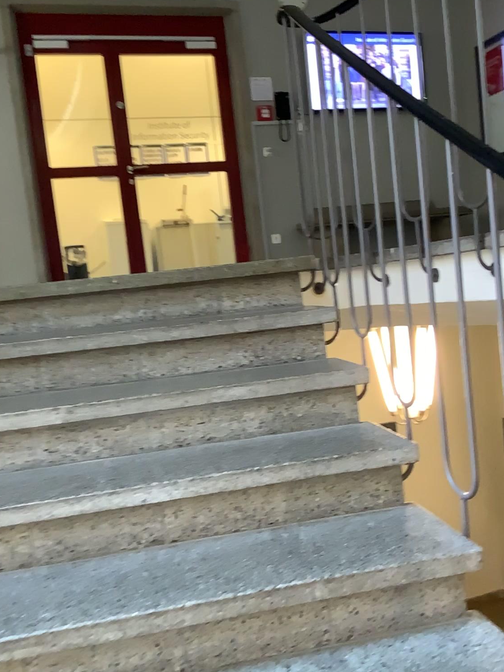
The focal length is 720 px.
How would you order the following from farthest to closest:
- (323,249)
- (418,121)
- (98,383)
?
(323,249) > (98,383) > (418,121)

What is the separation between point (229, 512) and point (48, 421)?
0.57 metres

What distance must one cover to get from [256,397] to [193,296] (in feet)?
2.20

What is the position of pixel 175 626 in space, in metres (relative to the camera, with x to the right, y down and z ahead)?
(-0.15, 0.58, 1.41)

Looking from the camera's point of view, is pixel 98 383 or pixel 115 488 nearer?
pixel 115 488

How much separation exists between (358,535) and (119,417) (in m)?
0.73

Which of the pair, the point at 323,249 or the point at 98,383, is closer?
the point at 98,383

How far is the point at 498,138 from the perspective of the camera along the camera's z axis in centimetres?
207

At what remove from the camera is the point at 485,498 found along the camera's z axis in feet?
4.97

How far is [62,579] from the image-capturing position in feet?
5.06

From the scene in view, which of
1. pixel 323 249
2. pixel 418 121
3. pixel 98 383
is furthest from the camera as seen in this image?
pixel 323 249

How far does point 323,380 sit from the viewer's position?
2051mm

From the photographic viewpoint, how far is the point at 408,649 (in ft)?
4.65

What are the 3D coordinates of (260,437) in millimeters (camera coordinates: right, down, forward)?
(23, 281, 1975)

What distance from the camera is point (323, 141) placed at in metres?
2.42

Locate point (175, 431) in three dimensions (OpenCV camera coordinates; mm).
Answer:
(-212, 266, 1999)

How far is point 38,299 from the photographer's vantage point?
8.20ft

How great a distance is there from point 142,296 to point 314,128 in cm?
83

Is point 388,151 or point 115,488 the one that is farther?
point 388,151

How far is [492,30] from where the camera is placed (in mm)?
2079

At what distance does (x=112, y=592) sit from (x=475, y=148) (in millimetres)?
1238

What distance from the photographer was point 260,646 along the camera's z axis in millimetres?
1454

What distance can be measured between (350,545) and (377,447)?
31 cm
